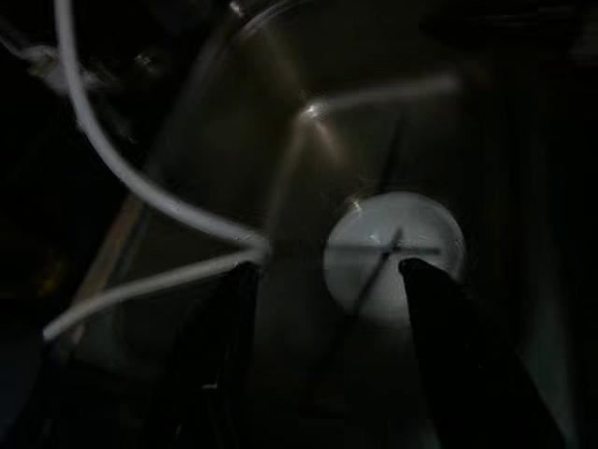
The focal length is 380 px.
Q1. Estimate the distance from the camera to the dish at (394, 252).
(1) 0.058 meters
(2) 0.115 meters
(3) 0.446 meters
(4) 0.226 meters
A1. 3

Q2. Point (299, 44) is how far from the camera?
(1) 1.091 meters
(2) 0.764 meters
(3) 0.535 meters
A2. 3

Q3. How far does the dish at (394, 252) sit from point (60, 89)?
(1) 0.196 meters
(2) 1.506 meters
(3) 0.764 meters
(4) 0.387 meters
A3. 4

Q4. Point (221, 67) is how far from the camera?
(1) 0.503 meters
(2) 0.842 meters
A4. 1

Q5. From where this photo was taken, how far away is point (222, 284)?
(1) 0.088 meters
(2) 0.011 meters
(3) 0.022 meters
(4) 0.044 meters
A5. 1

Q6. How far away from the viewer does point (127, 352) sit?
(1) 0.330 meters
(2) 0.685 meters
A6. 1

